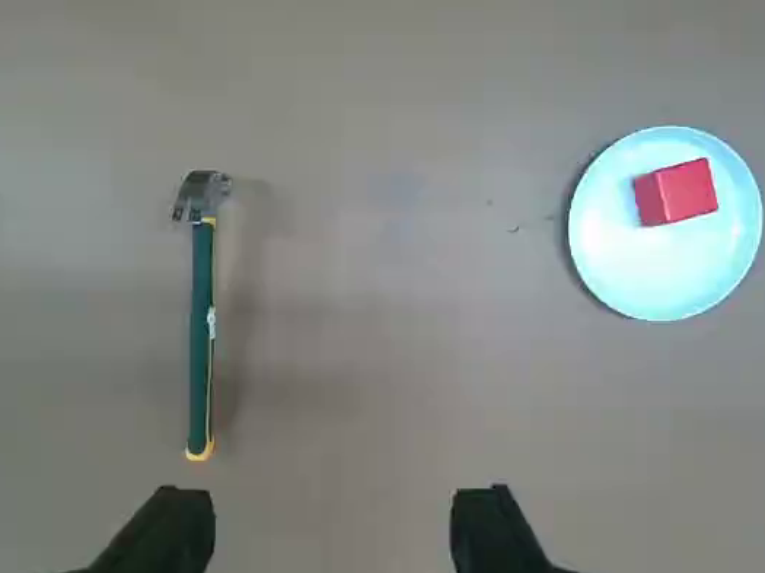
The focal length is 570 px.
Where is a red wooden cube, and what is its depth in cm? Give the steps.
Pixel: (675, 193)
Edge pixels: (668, 167), (682, 220)
Span in pixels = sqrt((682 - 668)^2 + (220 - 167)^2) = 55 px
Actual span: about 4.9 cm
Depth = focal length * actual span / span in pixels = 570 * 4.9 / 55 = 50.8 cm
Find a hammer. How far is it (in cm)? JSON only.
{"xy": [200, 336], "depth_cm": 53.0}
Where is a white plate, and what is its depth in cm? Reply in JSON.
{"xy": [659, 270], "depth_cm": 55.4}
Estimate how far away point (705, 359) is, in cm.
56.7
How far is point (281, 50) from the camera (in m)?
0.54
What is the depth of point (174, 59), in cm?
54.4
